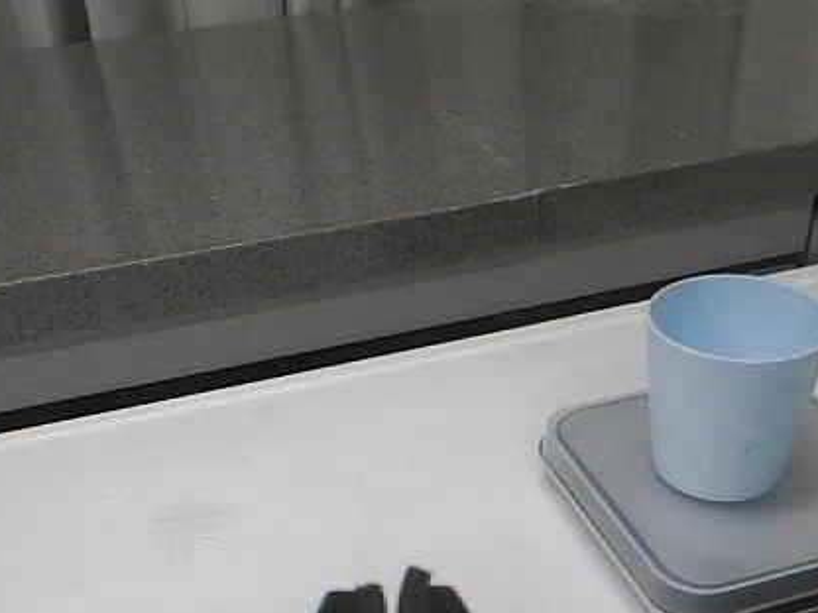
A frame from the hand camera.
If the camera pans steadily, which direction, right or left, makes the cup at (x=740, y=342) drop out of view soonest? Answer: Left.
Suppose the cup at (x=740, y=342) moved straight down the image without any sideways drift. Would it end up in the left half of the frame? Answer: No.
